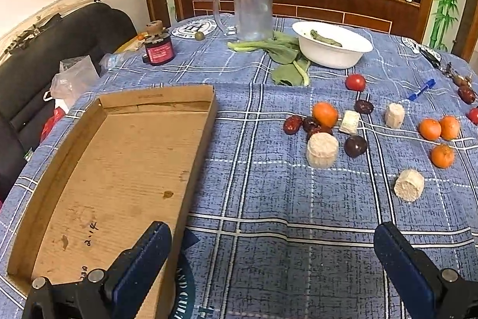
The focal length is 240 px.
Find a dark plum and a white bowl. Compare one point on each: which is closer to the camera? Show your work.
Dark plum: pixel (355, 146), depth ≈ 26.1 cm
White bowl: pixel (333, 50), depth ≈ 35.9 cm
Depths: 26.1 < 35.9
Closer to the camera: dark plum
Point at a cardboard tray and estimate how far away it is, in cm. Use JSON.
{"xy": [118, 171], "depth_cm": 24.7}
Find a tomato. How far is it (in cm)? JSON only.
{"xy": [355, 82], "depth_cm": 35.2}
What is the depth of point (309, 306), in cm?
16.3
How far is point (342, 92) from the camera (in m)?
0.334
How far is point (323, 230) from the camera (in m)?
0.210
